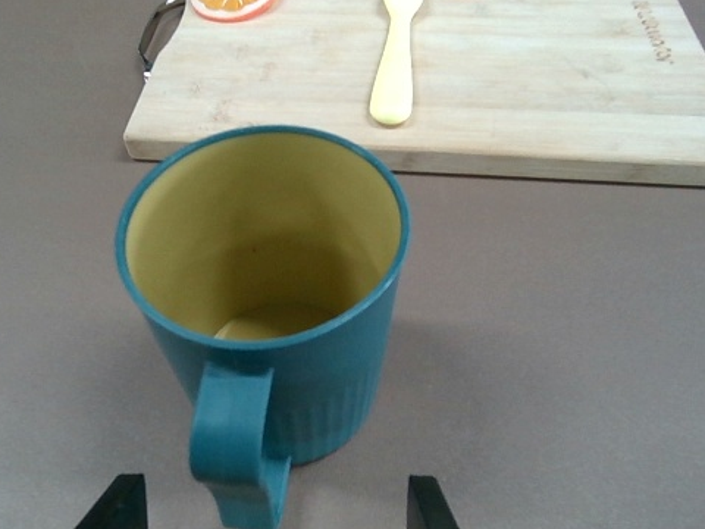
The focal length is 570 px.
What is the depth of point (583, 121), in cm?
30.2
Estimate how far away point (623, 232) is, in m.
0.28
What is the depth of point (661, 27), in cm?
35.1
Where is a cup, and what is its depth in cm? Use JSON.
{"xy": [265, 299], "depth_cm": 25.0}
